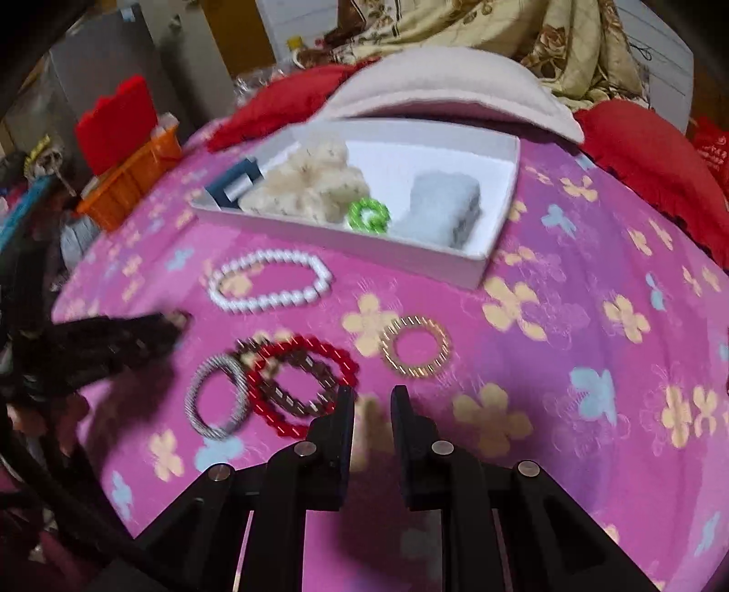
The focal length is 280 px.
Input: camera to point (185, 306) distance pls
Report lengths in centimeters.
Output: 22.6
Input: ok so point (405, 458) and point (505, 158), which one is further away from the camera in this shot
Output: point (505, 158)
Input: Point (410, 122): more than 50 cm from the lens or not? (Y/N)
Output: N.
